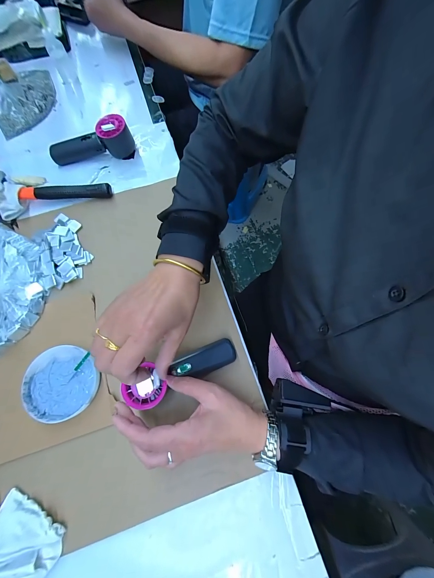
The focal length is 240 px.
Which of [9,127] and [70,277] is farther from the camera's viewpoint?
[9,127]

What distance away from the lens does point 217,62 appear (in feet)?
1.68

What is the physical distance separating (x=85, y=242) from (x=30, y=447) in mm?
319

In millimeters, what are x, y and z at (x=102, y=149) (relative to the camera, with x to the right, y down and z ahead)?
(-223, -272, 474)

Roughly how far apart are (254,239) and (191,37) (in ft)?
2.74

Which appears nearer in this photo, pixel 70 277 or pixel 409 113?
pixel 409 113

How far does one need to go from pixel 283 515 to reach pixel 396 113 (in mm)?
438

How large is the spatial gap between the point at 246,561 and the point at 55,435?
0.30 metres

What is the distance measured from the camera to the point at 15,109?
507mm

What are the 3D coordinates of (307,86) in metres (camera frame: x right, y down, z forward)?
(0.075, -0.168, 0.201)

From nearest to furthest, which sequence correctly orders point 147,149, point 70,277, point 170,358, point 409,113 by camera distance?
point 409,113 < point 170,358 < point 70,277 < point 147,149

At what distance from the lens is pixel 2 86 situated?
519 mm

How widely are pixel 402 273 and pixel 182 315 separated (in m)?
0.20

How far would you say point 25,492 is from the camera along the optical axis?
0.32m

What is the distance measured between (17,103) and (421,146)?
71.8 cm

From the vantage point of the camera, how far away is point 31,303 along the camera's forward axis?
377 mm

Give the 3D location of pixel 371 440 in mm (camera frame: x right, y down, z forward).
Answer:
(174, 172, 274)

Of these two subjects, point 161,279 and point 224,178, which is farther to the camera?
point 224,178

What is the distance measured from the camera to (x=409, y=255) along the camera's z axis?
162 mm

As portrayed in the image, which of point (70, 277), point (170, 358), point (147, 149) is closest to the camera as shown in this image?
point (170, 358)

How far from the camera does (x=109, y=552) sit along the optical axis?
0.984 ft

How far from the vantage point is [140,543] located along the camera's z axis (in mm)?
305

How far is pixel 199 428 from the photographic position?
26.3 centimetres
